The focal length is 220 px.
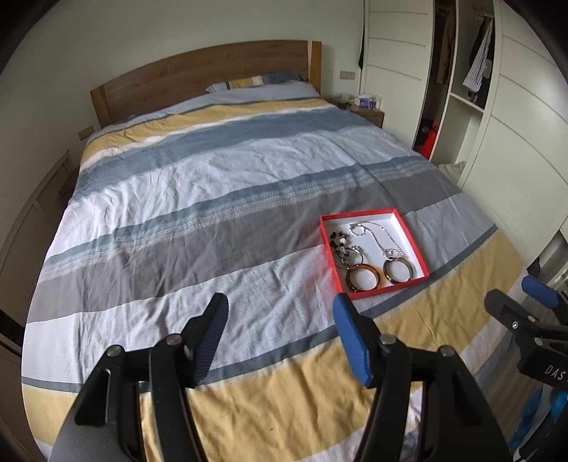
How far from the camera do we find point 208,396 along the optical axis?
0.920 ft

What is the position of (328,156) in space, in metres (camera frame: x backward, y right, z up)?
(-0.740, 0.171, 0.303)

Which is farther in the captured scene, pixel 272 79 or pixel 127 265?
pixel 272 79

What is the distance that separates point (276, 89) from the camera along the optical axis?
1.239m

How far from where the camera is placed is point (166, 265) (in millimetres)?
453

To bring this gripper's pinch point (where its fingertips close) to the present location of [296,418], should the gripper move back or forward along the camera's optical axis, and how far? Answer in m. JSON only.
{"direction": "forward", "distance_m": 0.124}

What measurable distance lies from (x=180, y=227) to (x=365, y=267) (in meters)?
0.462

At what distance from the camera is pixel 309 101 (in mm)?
1244

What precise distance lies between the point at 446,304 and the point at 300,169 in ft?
1.886

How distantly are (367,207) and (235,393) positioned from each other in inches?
21.01

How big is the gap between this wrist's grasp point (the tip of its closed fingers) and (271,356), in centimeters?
26.0

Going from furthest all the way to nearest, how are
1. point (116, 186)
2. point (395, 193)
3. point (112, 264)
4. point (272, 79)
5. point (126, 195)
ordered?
point (272, 79) → point (116, 186) → point (126, 195) → point (395, 193) → point (112, 264)

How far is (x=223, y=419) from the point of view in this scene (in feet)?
0.830

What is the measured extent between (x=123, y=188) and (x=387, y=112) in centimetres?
198.7

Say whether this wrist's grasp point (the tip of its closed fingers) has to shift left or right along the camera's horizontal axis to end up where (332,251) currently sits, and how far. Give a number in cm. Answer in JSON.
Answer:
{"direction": "right", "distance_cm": 11.5}

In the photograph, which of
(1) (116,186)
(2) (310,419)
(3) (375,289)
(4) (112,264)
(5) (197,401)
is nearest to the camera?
(2) (310,419)

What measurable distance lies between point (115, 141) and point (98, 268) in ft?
3.066

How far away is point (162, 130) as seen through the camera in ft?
3.306

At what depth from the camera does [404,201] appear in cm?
57.3

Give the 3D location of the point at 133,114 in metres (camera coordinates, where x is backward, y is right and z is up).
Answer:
(-1.166, -1.120, 0.946)

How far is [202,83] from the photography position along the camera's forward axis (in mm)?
1230

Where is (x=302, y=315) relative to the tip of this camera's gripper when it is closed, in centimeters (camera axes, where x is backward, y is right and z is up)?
(-25.2, 4.0, -10.3)

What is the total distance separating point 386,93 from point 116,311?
85.91 inches

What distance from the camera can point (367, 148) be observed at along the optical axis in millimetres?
798

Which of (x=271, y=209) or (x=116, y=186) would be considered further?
(x=116, y=186)

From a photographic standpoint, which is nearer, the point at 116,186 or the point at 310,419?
the point at 310,419

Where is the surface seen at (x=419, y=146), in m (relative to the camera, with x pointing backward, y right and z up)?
(-1.426, 1.146, 0.774)
